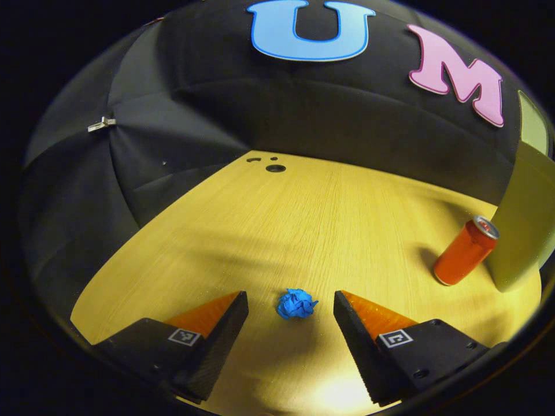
**Question:** Say the depth of the crumpled paper @ column 296, row 304. Answer in inches. Round it. Say it as you would aloud.
**Answer:** Six inches

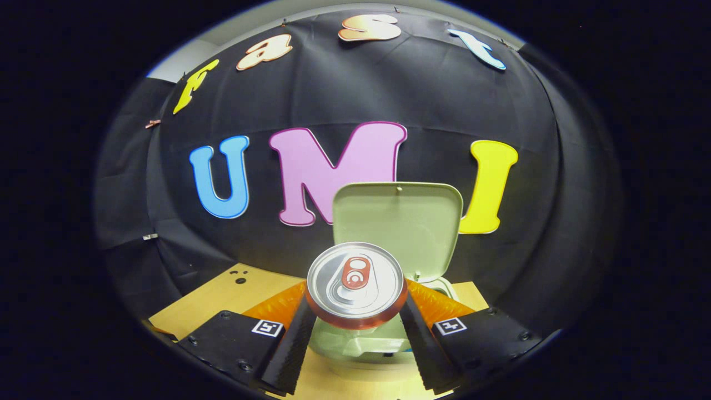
**Question:** Say the depth of the point at column 280, row 295. Answer in inches. Round it. Say it as you would aloud.
**Answer:** Four inches

